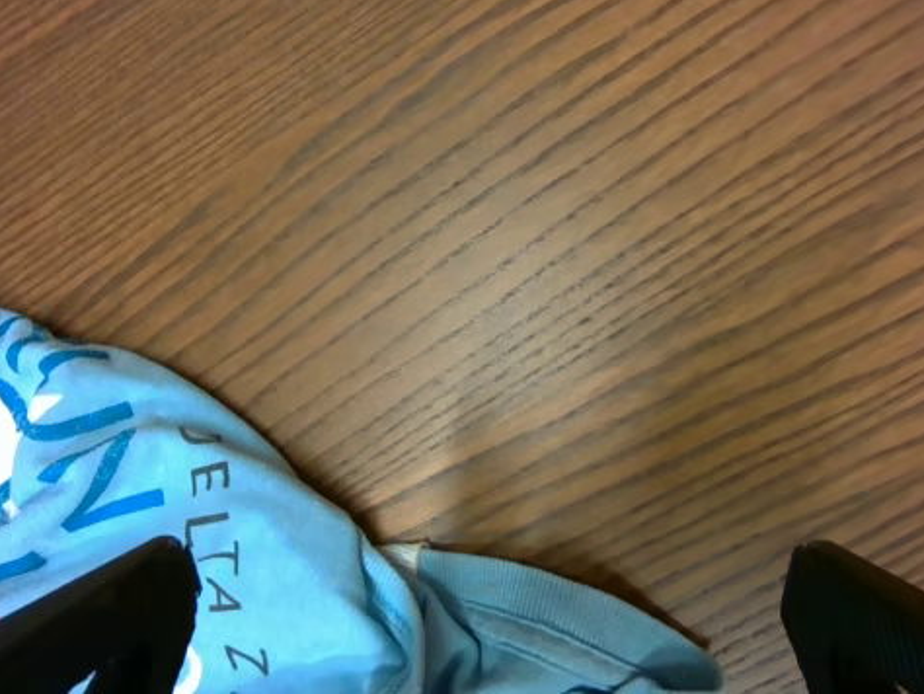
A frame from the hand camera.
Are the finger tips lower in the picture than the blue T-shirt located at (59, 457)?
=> yep
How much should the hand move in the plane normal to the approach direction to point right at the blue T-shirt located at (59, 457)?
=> left by 5.2 inches; down by 1.7 inches
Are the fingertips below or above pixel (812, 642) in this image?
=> above
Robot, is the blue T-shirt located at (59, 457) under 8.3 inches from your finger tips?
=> yep
